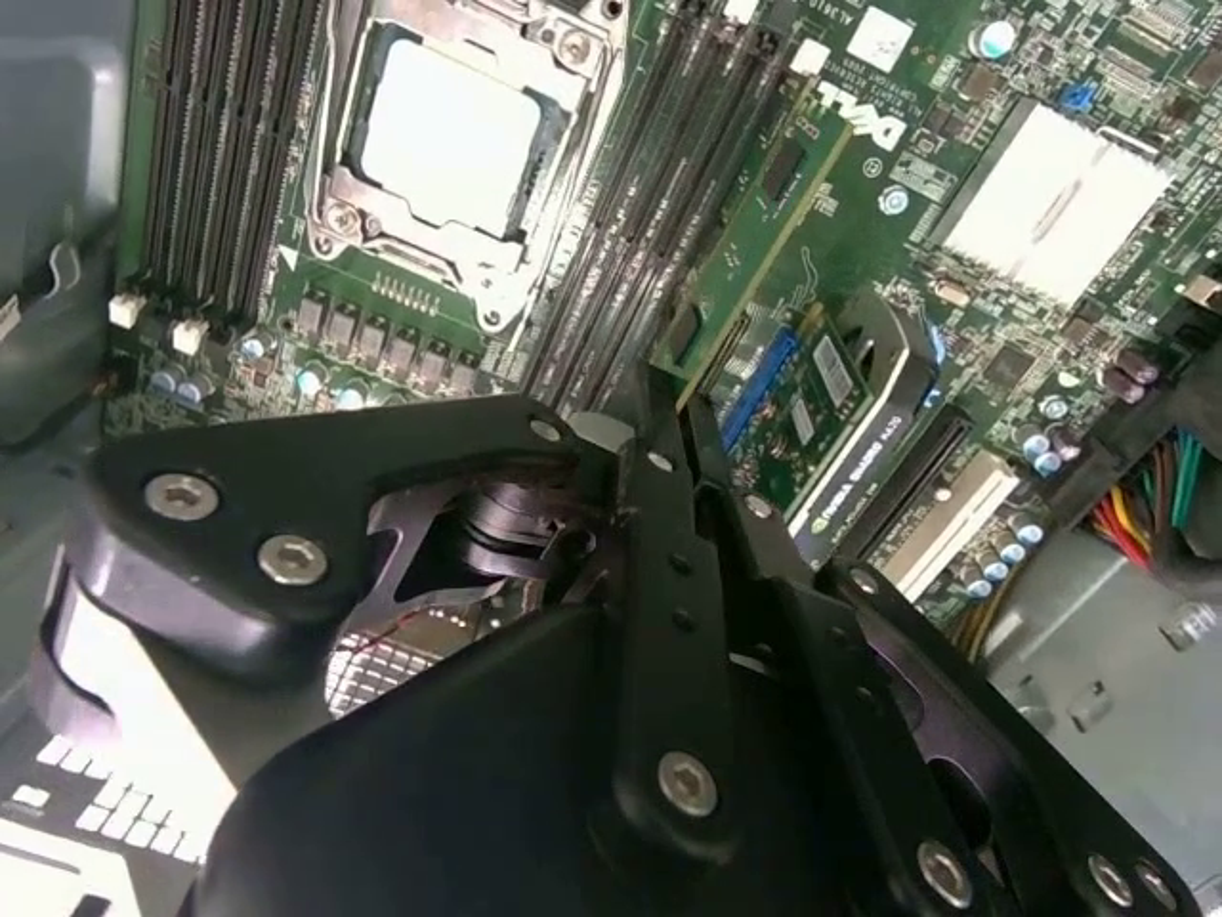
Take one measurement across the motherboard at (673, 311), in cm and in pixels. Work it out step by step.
True size ≈ 32.1 cm
Edges: (111, 311), (1171, 311)
Size in the image = 1171 - 111 = 1060 px
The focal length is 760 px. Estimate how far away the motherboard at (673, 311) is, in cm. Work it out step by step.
Distance = focal length · true size / size in the image = 760 · 32.1 / 1060 = 23.0 cm
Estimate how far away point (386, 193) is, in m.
0.217
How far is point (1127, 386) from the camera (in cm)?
22.6
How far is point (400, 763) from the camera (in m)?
0.062
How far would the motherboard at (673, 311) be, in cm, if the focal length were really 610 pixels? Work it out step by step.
Distance = focal length · true size / size in the image = 610 · 32.1 / 1060 = 18.5 cm
